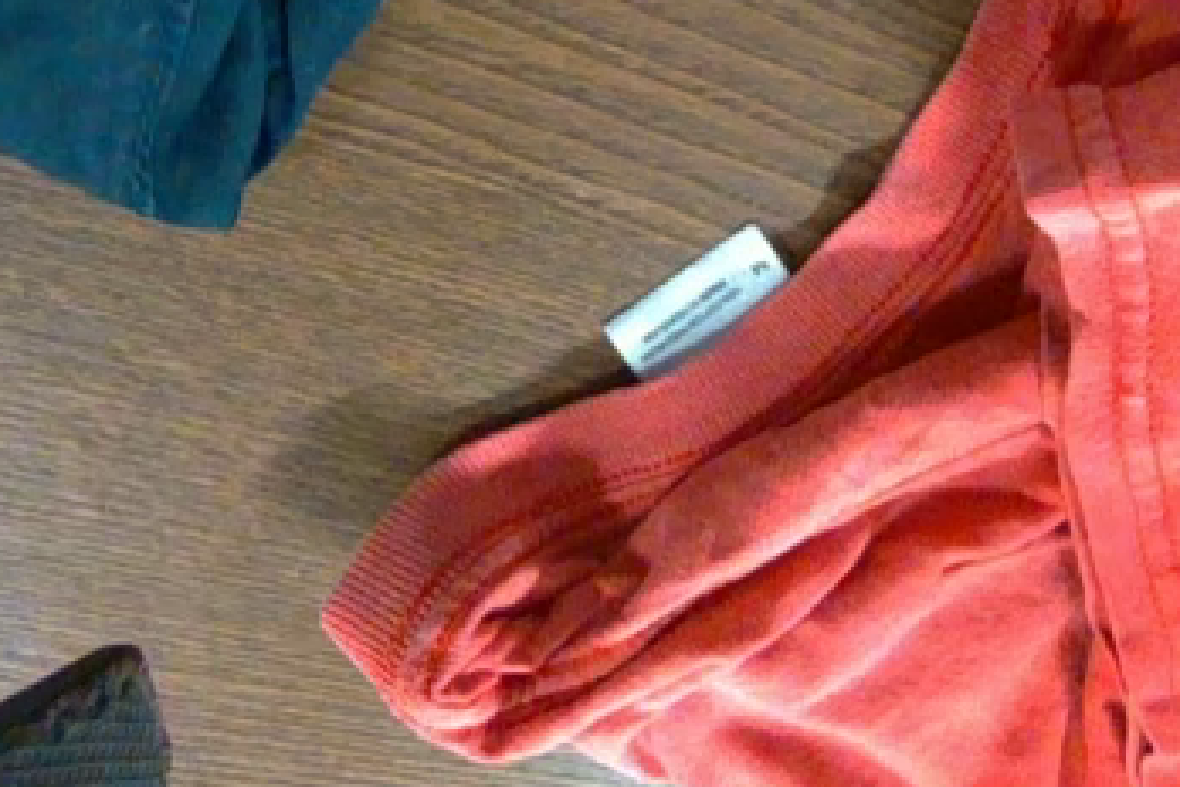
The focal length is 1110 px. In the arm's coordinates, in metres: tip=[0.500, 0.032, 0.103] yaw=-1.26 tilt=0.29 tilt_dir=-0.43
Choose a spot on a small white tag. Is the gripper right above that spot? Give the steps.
Small white tag: at (700, 306)
Going straight down, the gripper lands at: (585, 354)
Gap right in the picture ~ 0.021 m
Gap up in the picture ~ 0.008 m
Picture right, in the arm's axes = (cos(yaw), sin(yaw)) = (cos(-1.26), sin(-1.26)) = (0.306, -0.952)
Picture up, in the arm's axes = (-sin(yaw), cos(yaw)) = (0.952, 0.306)
Move = gap right * picture right + gap up * picture up = 0.021 * (0.306, -0.952) + 0.008 * (0.952, 0.306) = (0.014, -0.018) m
Goal = tip + move = (0.500, 0.032) + (0.014, -0.018) = (0.514, 0.014) m
Length of the move = sqrt(0.014**2 + (-0.018)**2) = 0.023 m
Lined up (within 0.02 m)? 0.023 >= 0.02, so no
